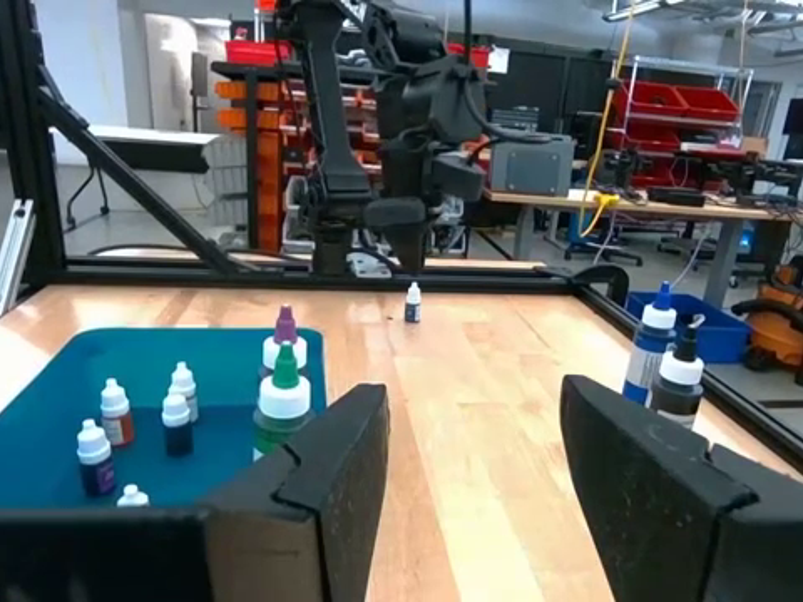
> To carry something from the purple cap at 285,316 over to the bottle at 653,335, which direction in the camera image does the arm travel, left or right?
right
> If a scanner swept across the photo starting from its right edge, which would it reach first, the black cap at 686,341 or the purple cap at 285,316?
the black cap
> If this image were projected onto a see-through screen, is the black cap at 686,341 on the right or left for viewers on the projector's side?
right
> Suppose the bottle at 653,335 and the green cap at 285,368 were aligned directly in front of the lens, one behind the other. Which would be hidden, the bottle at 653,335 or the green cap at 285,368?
the bottle
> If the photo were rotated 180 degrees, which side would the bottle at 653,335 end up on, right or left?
left
